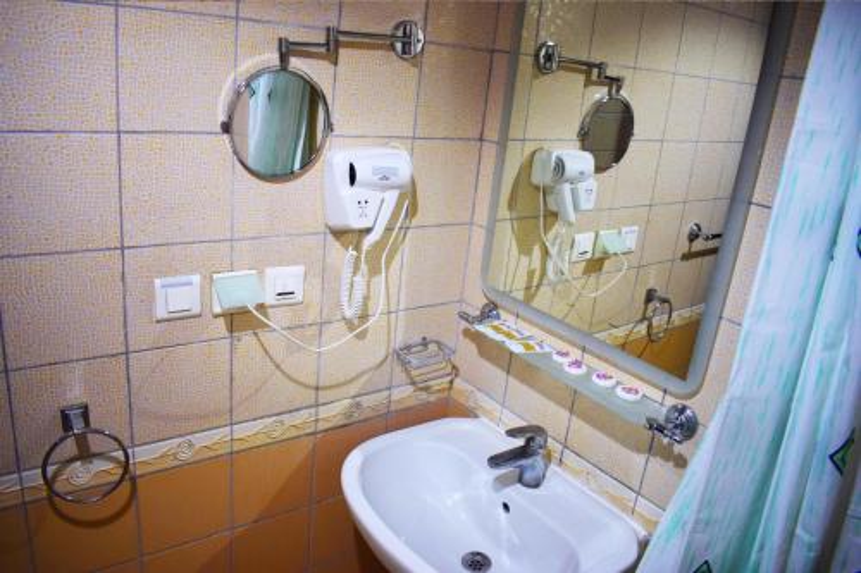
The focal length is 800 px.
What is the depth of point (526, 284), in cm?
163.2
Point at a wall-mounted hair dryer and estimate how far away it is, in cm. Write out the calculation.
Position in the image: (362, 207)
Edge pixels: (345, 317), (372, 148)
Span in the image = sqrt((372 - 345)**2 + (317 - 148)**2) = 171 px
Physical span ~ 31.0 cm
Depth = focal length * physical span / span in the image = 800 * 31.0 / 171 = 145.0 cm
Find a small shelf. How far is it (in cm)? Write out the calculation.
Position in the image: (593, 388)
Edge pixels: (472, 329), (662, 418)
Span in the image = sqrt((662 - 472)**2 + (418 - 329)**2) = 210 px
Physical span ~ 36.1 cm
Depth = focal length * physical span / span in the image = 800 * 36.1 / 210 = 137.5 cm
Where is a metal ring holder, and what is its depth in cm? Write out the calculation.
Position in the image: (80, 436)
Edge pixels: (76, 405), (86, 503)
Span in the image = sqrt((86 - 76)**2 + (503 - 405)**2) = 99 px
Physical span ~ 16.7 cm
Depth = focal length * physical span / span in the image = 800 * 16.7 / 99 = 134.9 cm
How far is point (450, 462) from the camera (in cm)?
164.0
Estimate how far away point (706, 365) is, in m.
1.298
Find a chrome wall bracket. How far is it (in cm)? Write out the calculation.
Position in the image: (396, 38)
Edge pixels: (278, 49), (424, 36)
Span in the image = sqrt((424 - 278)**2 + (49 - 36)**2) = 147 px
Physical span ~ 26.6 cm
Depth = focal length * physical span / span in the image = 800 * 26.6 / 147 = 144.8 cm
